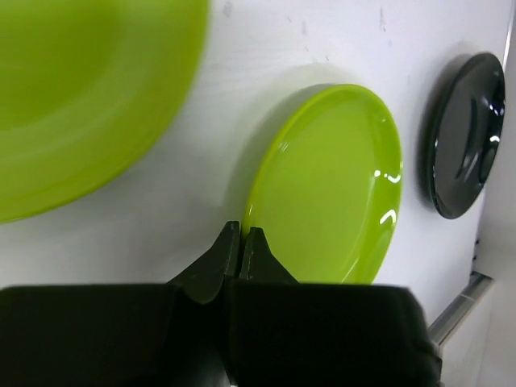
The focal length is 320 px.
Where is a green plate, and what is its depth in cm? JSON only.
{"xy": [325, 199], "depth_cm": 20.0}
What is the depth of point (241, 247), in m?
0.12
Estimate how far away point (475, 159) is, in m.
0.33
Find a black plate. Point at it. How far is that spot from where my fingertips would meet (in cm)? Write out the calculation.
Where the fingertips would meet: pixel (245, 231), depth ≈ 14.9 cm
Black plate: pixel (464, 131), depth ≈ 31.2 cm
Forward = object depth − fingertip depth = 31.2 − 14.9 = 16.3 cm
Right of the fingertips ≈ 21.2 cm
Down from the fingertips ≈ -8.2 cm
Total distance = √(forward² + right² + down²) = √(16.3² + 21.2² + (-8.2)²) = 28.0 cm
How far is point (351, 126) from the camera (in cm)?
19.8
